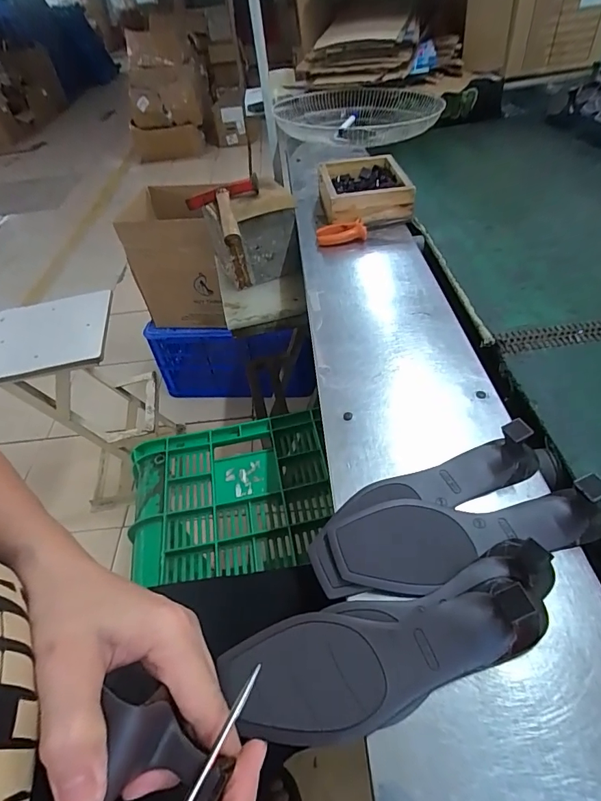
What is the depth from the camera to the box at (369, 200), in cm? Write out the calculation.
Edge pixels: (318, 191), (415, 191)
Physical size across the line of sight ≈ 18.3 cm
Apparent size = 415 − 318 = 97 px
Focal length ≈ 430 px
Distance = focal length × physical size / apparent size = 430 × 18.3 / 97 = 81.1 cm
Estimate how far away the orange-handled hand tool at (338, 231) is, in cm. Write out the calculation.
Edge pixels: (316, 237), (367, 230)
Physical size across the line of sight ≈ 9.0 cm
Apparent size = √((367 − 316)² + (237 − 230)²) = 51 px
Distance = focal length × physical size / apparent size = 430 × 9.0 / 51 = 75.9 cm
